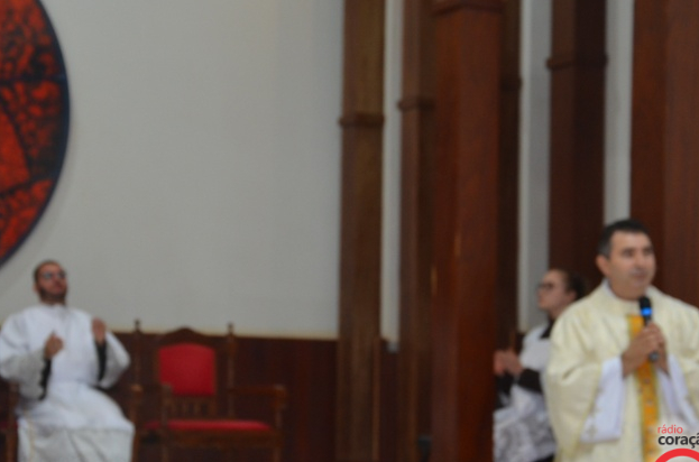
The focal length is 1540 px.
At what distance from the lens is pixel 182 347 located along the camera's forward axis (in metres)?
9.09

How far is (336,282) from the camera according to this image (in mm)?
10186

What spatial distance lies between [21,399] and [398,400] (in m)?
2.49

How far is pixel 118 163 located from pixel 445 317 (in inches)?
121

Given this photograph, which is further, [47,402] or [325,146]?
[325,146]

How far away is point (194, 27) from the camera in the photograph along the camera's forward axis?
9877mm

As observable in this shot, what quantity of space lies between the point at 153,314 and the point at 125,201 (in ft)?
2.40

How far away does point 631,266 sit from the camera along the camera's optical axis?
19.8ft

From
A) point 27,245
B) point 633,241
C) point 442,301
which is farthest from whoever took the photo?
point 27,245

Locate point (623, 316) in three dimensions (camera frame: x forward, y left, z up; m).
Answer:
(6.23, -1.10, -0.34)

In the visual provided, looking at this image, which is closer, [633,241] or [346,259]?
[633,241]

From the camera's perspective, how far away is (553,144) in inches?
367

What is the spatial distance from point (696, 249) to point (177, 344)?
378 centimetres

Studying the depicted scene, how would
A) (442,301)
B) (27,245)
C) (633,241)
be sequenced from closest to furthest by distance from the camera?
1. (633,241)
2. (442,301)
3. (27,245)

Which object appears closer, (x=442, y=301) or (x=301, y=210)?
(x=442, y=301)

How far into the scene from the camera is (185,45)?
984 centimetres

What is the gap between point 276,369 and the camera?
9929mm

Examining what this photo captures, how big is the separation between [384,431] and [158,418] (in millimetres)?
1485

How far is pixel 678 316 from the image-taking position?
6.09 metres

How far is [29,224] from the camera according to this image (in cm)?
917

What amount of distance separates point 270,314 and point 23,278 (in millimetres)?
1688

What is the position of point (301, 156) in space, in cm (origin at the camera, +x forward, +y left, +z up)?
(1014, 32, 49)

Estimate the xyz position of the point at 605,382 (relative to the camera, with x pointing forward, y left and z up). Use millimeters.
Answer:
(6084, -1002, -596)
